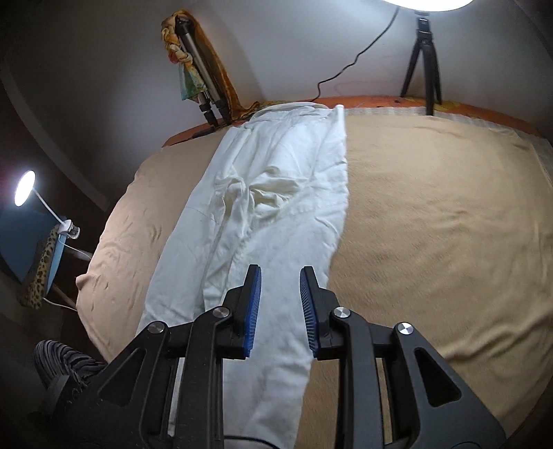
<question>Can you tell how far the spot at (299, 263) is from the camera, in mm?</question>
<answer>Approximately 212 mm.</answer>
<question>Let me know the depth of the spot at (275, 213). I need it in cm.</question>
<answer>About 25.8 cm.</answer>
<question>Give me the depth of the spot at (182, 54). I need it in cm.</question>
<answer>32.0 cm, roughly.</answer>
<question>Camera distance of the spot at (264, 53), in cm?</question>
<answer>Approximately 36.6 cm.</answer>
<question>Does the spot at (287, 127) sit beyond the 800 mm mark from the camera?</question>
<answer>No</answer>
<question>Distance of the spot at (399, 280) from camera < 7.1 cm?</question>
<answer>No</answer>
